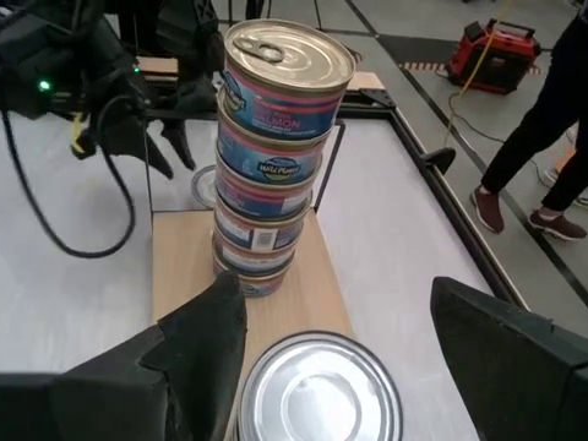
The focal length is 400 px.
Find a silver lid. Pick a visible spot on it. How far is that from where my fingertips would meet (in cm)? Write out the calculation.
Where the fingertips would meet: at (344, 289), depth ≈ 10.9 cm
Silver lid: at (319, 396), depth ≈ 21.2 cm
Forward = object depth − fingertip depth = 21.2 − 10.9 = 10.3 cm
Right of the fingertips ≈ -0.3 cm
Down from the fingertips ≈ 7.5 cm
Distance = √(forward² + right² + down²) = √(10.3² + (-0.3)² + 7.5²) = 12.7 cm
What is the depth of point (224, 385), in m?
0.09
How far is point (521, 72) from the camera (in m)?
2.91
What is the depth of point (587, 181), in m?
1.70
